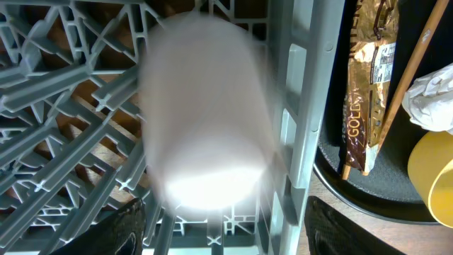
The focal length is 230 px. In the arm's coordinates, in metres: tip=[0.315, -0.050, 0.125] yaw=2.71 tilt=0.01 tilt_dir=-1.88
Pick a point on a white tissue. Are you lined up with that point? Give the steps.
White tissue: at (428, 96)
Where the gripper would land: (224, 198)
Error right in the picture ≈ 0.161 m
Error up in the picture ≈ 0.018 m
Picture right, in the arm's axes = (cos(yaw), sin(yaw)) = (cos(2.71), sin(2.71)) = (-0.908, 0.418)
Picture up, in the arm's axes = (-sin(yaw), cos(yaw)) = (-0.418, -0.908)
Move = error right × picture right + error up × picture up = 0.161 × (-0.908, 0.418) + 0.018 × (-0.418, -0.908) = (-0.154, 0.051) m
Target = tip + move = (0.315, -0.050) + (-0.154, 0.051) = (0.161, 0.001) m
Length of the move = √((-0.154)² + 0.051²) = 0.162 m
Lined up (within 0.02 m)? 0.162 ≥ 0.02, so no
